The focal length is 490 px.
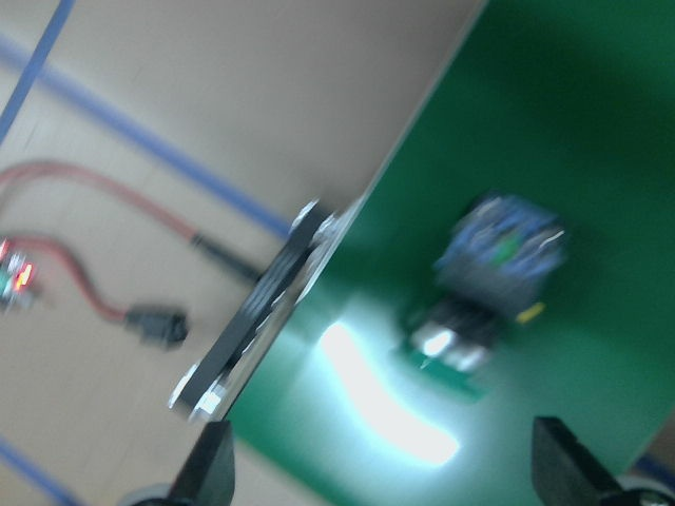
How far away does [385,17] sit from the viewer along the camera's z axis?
27.5 cm

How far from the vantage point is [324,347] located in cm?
21.5

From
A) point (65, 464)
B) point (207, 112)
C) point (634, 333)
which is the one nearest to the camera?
point (634, 333)

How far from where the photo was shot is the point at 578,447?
0.405 ft

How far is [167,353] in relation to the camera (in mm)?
305

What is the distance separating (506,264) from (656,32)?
10.7cm

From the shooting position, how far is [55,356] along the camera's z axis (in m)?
0.318

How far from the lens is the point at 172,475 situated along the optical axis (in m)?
0.308

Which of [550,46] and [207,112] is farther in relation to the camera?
[207,112]

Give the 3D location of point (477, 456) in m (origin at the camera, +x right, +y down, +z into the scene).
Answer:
(0.058, 0.086, 0.207)

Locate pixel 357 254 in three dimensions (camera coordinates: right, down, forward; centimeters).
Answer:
(0.7, 0.0, 21.1)

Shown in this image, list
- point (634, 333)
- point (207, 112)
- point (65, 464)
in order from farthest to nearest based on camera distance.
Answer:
point (65, 464)
point (207, 112)
point (634, 333)

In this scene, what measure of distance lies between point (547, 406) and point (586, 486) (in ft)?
0.313

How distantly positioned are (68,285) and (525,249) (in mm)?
277

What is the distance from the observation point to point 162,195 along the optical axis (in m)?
0.301

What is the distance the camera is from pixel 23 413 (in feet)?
1.064

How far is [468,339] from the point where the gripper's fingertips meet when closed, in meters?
0.062

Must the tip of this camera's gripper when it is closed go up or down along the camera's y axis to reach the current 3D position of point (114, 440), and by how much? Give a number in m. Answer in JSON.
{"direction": "down", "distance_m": 0.062}

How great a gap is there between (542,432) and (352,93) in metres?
0.208

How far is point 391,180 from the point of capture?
0.208 m

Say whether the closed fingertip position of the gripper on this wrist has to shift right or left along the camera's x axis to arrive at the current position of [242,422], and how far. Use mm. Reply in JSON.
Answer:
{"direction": "left", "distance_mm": 57}

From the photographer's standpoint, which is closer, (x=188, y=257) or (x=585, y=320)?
(x=585, y=320)

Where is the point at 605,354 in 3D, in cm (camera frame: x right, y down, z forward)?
(10.6, 4.0, 19.6)

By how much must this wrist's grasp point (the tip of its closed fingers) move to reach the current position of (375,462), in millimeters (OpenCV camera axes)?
(3, 33, 54)

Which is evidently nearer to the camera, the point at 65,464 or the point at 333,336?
the point at 333,336

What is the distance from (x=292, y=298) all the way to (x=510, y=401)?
11.4 cm
